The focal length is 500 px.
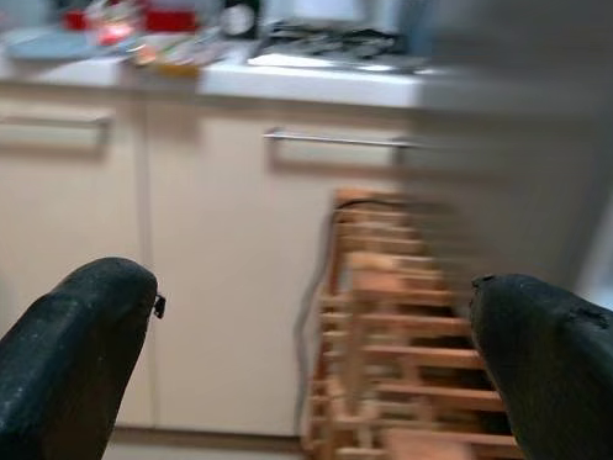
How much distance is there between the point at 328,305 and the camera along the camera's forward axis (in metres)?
0.830

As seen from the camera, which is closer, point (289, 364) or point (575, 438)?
point (575, 438)

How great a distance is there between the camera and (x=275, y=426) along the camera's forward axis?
3.201 feet

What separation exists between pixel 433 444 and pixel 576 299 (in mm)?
292

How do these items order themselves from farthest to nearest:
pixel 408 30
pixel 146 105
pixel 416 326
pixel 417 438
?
1. pixel 408 30
2. pixel 146 105
3. pixel 416 326
4. pixel 417 438

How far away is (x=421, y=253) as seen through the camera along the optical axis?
2.154ft

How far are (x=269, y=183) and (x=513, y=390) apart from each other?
2.270 ft

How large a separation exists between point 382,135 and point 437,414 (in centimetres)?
45.1

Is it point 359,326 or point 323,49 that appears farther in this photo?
point 323,49

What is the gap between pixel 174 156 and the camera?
0.750 meters

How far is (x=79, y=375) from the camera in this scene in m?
0.066

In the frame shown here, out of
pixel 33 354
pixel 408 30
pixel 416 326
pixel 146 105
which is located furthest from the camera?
pixel 408 30

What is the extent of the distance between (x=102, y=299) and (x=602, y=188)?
1.004 ft

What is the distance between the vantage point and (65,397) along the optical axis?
0.205 ft

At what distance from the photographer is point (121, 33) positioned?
0.721m

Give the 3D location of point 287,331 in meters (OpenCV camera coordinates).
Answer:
(-0.033, 0.177, 0.880)

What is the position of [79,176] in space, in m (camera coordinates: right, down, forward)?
(-0.355, -0.084, 0.766)

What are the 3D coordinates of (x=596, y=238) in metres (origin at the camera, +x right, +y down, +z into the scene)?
(0.174, 0.005, 0.312)

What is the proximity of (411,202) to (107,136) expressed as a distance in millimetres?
458

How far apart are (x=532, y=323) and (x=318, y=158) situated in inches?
26.76

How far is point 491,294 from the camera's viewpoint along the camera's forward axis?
0.319ft

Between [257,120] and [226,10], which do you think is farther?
[226,10]

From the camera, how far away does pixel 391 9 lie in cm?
93.2
